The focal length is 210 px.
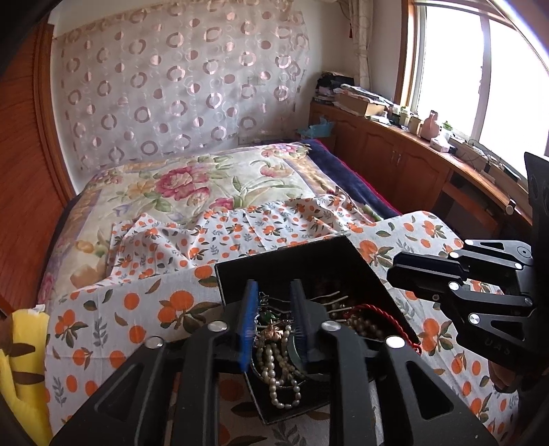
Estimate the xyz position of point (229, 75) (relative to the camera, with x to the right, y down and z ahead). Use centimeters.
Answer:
(-38.4, -136.1, 142.1)

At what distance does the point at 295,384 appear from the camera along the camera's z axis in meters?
0.13

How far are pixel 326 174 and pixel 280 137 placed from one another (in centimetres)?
114.2

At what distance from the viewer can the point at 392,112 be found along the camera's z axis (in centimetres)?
135.6

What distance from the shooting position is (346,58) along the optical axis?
1522 millimetres

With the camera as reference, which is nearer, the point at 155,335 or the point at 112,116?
the point at 155,335

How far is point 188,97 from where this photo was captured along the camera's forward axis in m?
1.42

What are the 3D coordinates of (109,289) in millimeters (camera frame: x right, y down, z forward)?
(-202, 68, 193)

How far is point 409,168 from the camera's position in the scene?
113.9 cm

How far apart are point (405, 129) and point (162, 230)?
1.69 m

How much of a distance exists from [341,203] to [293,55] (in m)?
1.67

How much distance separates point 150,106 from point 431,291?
6.543 ft

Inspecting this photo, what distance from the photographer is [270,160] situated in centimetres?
109.0

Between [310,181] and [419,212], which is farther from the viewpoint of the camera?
[310,181]

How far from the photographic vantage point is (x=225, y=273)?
17.0 centimetres

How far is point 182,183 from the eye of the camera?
899mm

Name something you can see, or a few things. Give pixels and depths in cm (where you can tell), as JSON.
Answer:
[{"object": "black open box", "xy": [292, 261], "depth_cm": 19.1}, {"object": "floral quilt", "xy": [192, 185], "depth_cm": 88.5}, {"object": "orange-print cloth", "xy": [113, 309], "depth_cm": 17.6}, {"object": "red cord", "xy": [389, 317]}]

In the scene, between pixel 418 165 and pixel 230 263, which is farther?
pixel 418 165
